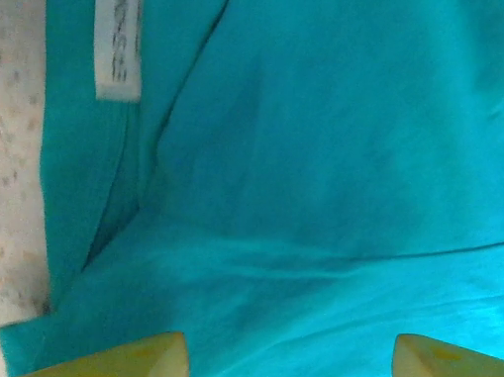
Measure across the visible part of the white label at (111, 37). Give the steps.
Actual size ≈ 1.2 cm
Edge pixels: (94, 37), (139, 39)
Size in pixels = √((139 - 94)² + (39 - 37)²) = 45 px
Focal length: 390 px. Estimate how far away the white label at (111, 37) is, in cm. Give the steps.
Distance = focal length × actual size / size in pixels = 390 × 1.2 / 45 = 10.4 cm
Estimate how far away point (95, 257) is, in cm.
11.7
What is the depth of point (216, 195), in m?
0.118
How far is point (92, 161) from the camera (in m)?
0.110
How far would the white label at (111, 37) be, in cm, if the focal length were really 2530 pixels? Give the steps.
Distance = focal length × actual size / size in pixels = 2530 × 1.2 / 45 = 67.5 cm
